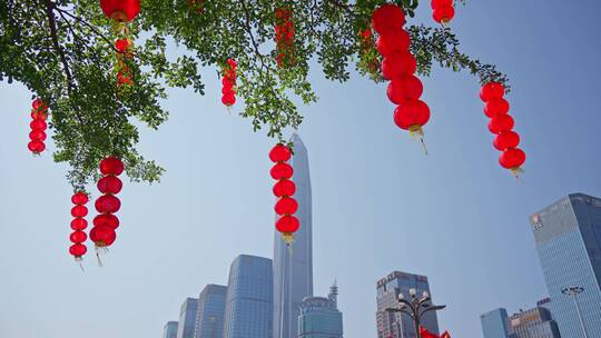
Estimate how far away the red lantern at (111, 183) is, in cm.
547.3
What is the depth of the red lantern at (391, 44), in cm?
403.5
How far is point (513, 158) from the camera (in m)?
4.910
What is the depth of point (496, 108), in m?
5.242
